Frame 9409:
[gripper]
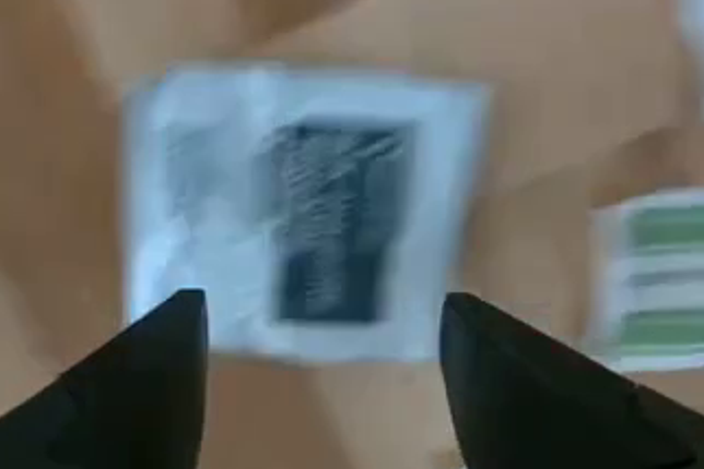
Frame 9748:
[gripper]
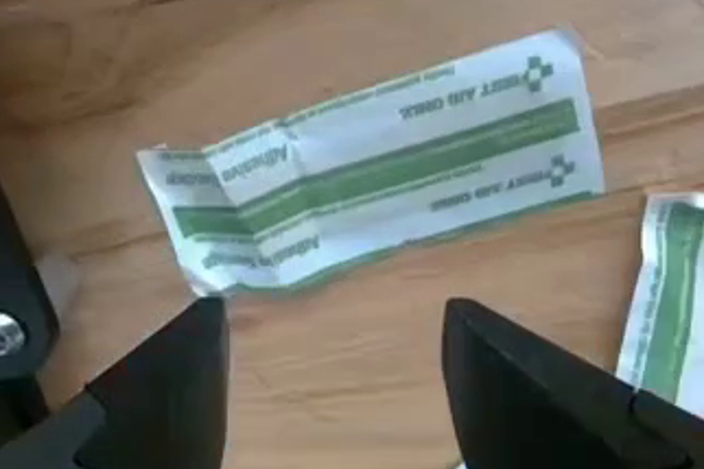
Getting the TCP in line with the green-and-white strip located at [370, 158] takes one centimetre right and two centimetres up.
